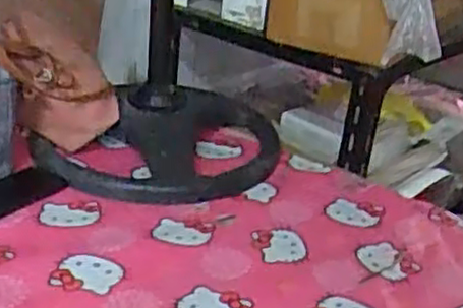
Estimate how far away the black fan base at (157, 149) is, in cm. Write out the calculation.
Endpoints: (39, 166), (273, 125)
True span ≈ 38.8 cm
Apparent span = √((273 - 39)² + (166 - 125)²) = 238 px
Focal length ≈ 740 px
Depth = focal length · true span / apparent span = 740 · 38.8 / 238 = 120.6 cm
